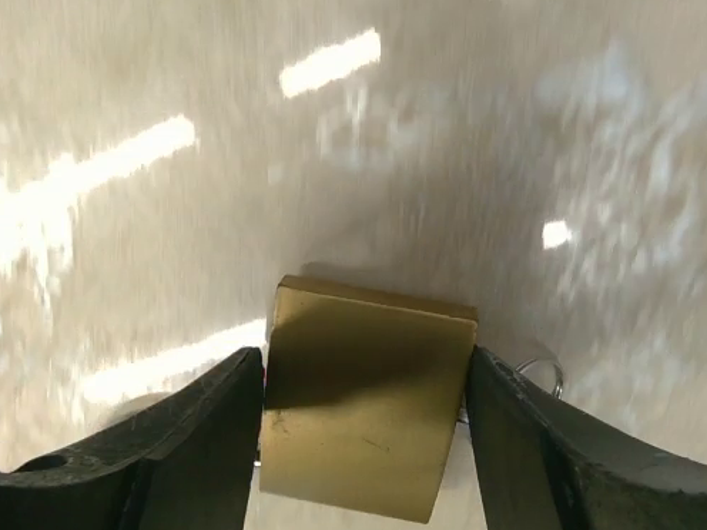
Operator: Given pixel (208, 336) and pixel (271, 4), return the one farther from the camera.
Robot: pixel (208, 336)
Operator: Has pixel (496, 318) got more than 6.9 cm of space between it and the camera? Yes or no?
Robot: yes
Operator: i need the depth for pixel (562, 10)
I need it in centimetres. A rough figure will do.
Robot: 12 cm
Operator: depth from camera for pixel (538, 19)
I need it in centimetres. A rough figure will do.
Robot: 12 cm
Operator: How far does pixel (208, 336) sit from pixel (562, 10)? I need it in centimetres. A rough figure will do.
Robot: 12 cm
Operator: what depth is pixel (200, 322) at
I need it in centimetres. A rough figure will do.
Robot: 16 cm
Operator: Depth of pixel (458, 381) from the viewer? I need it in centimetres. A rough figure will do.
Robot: 14 cm
